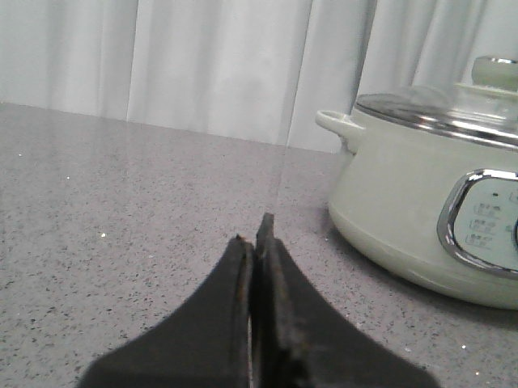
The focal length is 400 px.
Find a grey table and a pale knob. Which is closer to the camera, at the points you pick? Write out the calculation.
Grey table: at (122, 210), depth ≈ 39.9 cm
Pale knob: at (495, 72), depth ≈ 35.1 cm
Comparison: 35.1 < 39.9
Closer: pale knob
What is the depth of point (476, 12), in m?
0.719
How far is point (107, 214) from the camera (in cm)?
38.6
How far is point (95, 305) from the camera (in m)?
0.258
